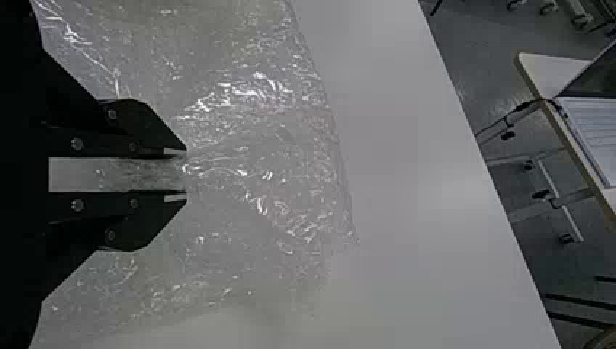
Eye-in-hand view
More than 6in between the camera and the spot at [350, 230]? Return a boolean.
True
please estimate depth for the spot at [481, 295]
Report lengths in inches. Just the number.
12.1
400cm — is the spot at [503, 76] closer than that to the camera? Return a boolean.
True
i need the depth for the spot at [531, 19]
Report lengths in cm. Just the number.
284.5
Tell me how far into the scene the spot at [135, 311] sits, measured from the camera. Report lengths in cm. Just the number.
18.8
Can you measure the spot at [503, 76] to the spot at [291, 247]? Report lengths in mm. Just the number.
2559
